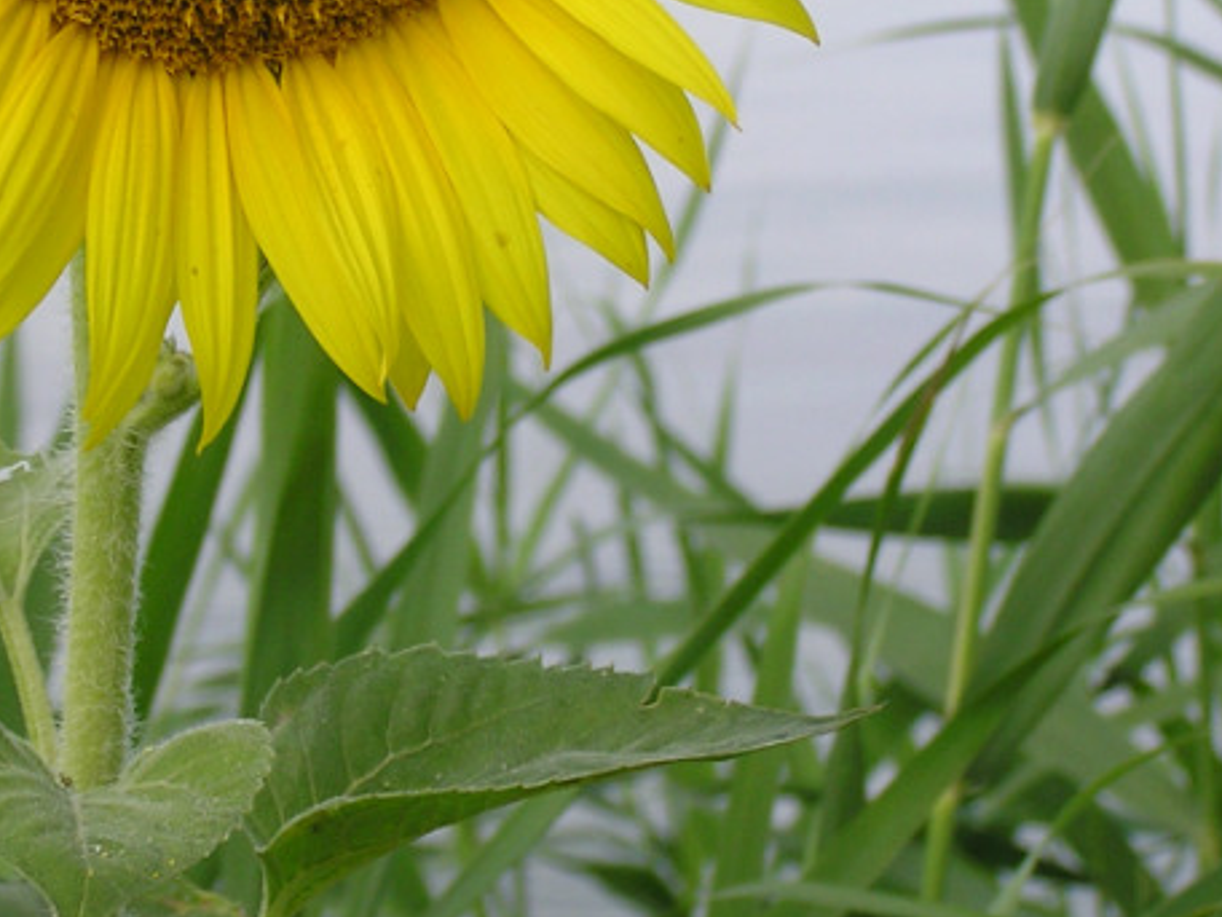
how far between the sunflower leaf near (462,746) and the yellow petal near (422,229)
I need it in inches.
Answer: 3.0
The length of the yellow petal near (422,229) is what? I need it in inches.
Answer: 2.2
